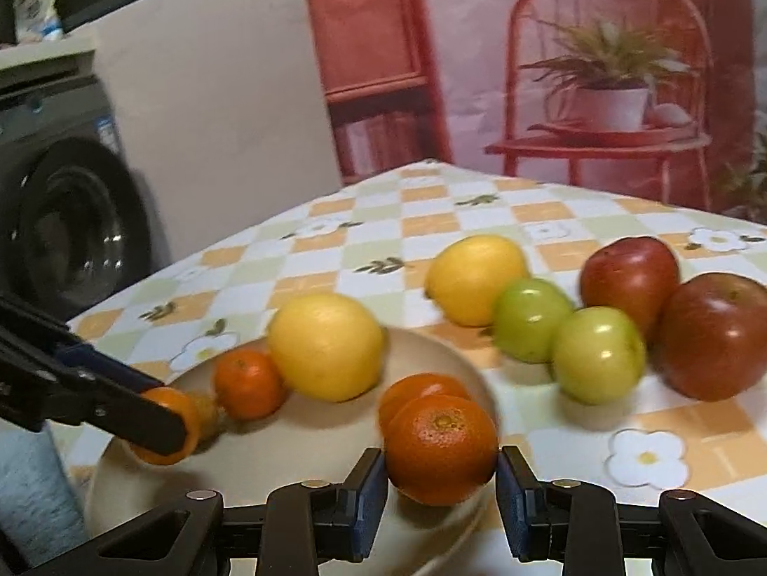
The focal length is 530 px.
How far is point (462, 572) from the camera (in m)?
0.182
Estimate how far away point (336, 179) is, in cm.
122.4
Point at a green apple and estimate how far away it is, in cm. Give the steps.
Pixel: (529, 311)
Edges: (509, 356), (548, 281)
Apparent size = sqrt((548 - 509)^2 + (356 - 281)^2) = 85 px
True size ≈ 4.6 cm
Depth = focal length * true size / apparent size = 530 * 4.6 / 85 = 28.7 cm
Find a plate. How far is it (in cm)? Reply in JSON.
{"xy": [311, 438], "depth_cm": 25.1}
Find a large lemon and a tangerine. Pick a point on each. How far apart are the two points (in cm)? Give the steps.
Large lemon: pixel (323, 339), depth ≈ 24.8 cm
Tangerine: pixel (439, 444), depth ≈ 13.4 cm
Difference in the image plane ≈ 6.3 cm
Depth difference = 24.8 - 13.4 = 11.4 cm
Total distance = sqrt(difference in the image plane^2 + depth difference^2) = sqrt(6.3^2 + 11.4^2) = 13.0 cm
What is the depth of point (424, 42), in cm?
81.4
